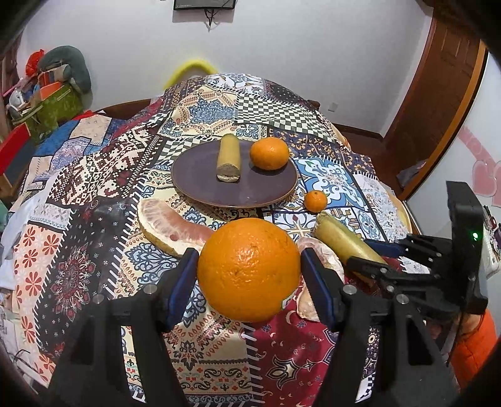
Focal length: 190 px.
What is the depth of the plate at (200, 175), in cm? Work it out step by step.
True span ≈ 19.0 cm
Edges: (171, 174), (297, 174)
Span in pixels = 297 - 171 = 126 px
Distance from the camera = focal length · true span / span in pixels = 190 · 19.0 / 126 = 28.7 cm
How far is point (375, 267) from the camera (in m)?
0.16
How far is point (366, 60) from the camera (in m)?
1.15
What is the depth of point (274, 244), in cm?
10.2
